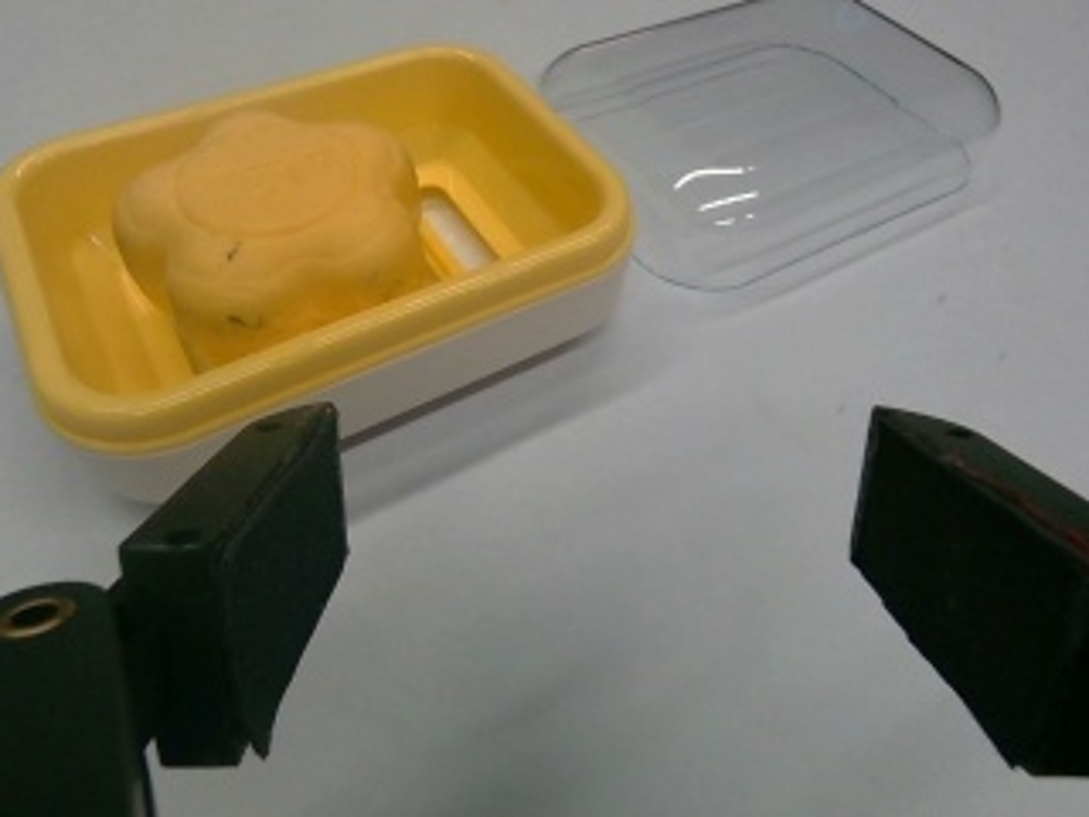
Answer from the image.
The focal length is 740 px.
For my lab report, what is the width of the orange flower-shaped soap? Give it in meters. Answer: 0.062 metres
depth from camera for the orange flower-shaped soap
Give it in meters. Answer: 0.139 metres
